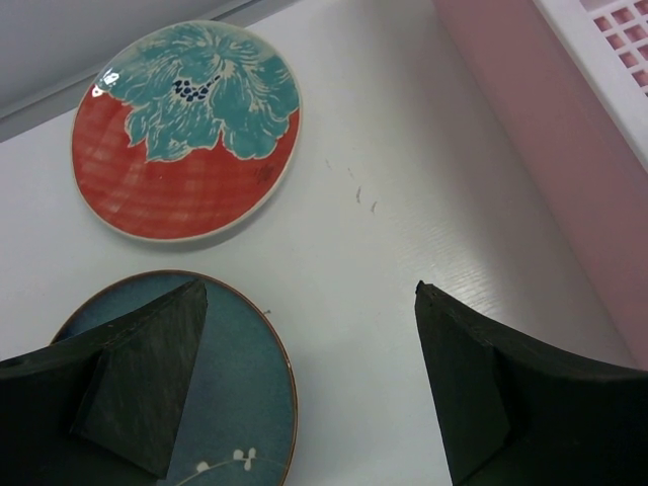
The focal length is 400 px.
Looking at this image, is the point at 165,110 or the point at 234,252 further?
the point at 165,110

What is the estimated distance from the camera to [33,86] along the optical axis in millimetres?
432

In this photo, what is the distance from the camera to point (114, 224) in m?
0.336

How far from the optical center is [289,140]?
0.334 m

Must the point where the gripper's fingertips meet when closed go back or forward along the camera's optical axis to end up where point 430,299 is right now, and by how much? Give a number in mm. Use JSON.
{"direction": "back", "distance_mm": 21}

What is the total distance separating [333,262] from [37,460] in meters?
0.270

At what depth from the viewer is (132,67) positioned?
1.243ft

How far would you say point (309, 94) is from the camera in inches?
14.56

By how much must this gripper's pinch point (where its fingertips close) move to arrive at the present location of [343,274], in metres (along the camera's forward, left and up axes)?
(0.177, -0.020, -0.007)

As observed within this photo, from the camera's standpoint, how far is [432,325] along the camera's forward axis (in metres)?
0.126

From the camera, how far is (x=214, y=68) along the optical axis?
373 millimetres

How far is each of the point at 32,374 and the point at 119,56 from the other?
1.313 feet

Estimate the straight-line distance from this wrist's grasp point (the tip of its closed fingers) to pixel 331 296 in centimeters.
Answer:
17.6

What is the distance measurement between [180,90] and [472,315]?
1.190 ft

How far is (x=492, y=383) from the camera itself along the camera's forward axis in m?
0.082

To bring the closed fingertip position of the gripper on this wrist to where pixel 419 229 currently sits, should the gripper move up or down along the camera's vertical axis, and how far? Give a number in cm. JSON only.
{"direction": "up", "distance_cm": 3.0}

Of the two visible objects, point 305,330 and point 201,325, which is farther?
point 305,330

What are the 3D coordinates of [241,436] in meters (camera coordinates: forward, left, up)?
(0.295, 0.065, -0.145)

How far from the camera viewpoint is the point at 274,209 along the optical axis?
1.140ft

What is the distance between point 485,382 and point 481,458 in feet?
0.060

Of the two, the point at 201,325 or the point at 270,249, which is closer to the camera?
the point at 201,325

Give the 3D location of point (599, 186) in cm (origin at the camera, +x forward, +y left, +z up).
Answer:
(22.6, -15.7, 3.3)

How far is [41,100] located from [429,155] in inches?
16.38

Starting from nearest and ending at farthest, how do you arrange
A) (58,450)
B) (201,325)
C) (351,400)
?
(58,450)
(201,325)
(351,400)

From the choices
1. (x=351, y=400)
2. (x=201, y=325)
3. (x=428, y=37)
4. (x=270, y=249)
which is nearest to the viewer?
(x=201, y=325)

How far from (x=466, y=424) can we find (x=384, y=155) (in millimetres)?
277

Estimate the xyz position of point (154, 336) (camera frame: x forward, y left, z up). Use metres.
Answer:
(0.104, 0.046, -0.025)
